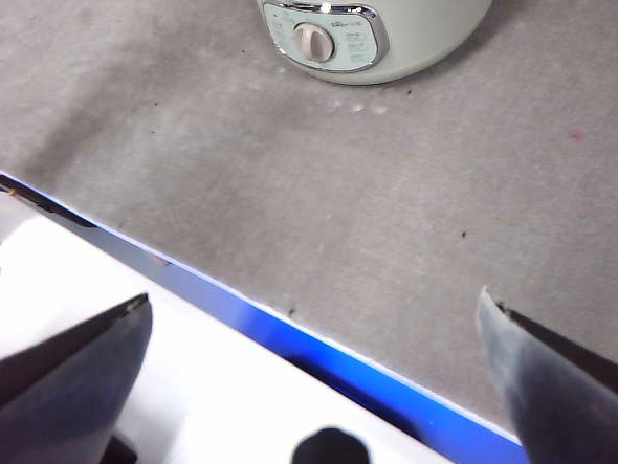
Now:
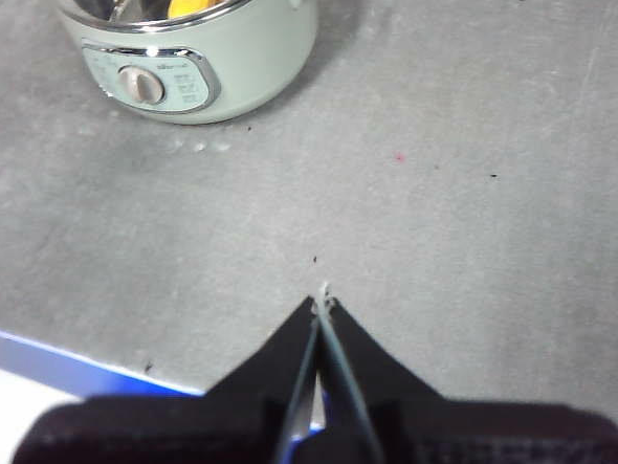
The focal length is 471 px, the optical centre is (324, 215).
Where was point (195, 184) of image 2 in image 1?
[349, 145]
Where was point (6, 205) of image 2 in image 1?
[184, 148]
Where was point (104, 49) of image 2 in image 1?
[282, 5]
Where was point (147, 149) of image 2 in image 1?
[307, 106]
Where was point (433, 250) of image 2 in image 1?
[603, 243]
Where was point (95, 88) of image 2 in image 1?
[268, 44]
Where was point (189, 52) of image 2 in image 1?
[363, 10]
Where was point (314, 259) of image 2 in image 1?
[463, 234]
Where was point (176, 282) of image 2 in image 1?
[323, 237]
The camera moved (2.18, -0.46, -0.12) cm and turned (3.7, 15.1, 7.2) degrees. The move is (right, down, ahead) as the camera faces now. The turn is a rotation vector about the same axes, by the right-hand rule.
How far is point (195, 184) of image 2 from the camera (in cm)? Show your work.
In image 1: (349, 145)
Lens distortion: small
With the camera's turn undone = (349, 145) rotated by (-3.7, -15.1, -7.2) degrees = (217, 180)
Parallax in x = 217 - 195 = 22 px
Pixels from centre = 217 - 324 = -107 px
Depth = (focal length * move right - pixels from centre * move ahead) / parallax = (471 * 2.18 - (-107) * (-0.12)) / 22 = (1026.78 - 12.84) / 22 = 1013.94 / 22 = 46.1 cm
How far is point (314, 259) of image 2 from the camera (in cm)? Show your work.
In image 1: (463, 234)
Lens distortion: small
With the camera's turn undone = (463, 234) rotated by (-3.7, -15.1, -7.2) degrees = (339, 254)
Parallax in x = 339 - 314 = 25 px
Pixels from centre = 339 - 324 = 15 px
Depth = (focal length * move right - pixels from centre * move ahead) / parallax = (471 * 2.18 - 15 * (-0.12)) / 25 = (1026.78 - (-1.8)) / 25 = 1028.58 / 25 = 41.1 cm
